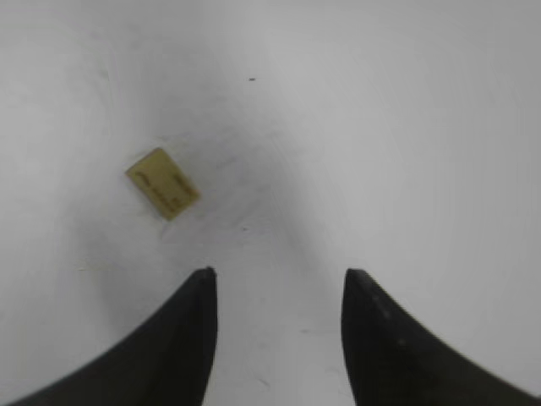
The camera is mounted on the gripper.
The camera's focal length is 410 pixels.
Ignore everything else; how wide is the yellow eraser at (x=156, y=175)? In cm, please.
2.2 cm
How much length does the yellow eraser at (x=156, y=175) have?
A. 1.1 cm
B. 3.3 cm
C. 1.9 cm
B
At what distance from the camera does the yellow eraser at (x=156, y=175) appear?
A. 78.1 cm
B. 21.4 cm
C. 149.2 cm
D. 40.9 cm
B
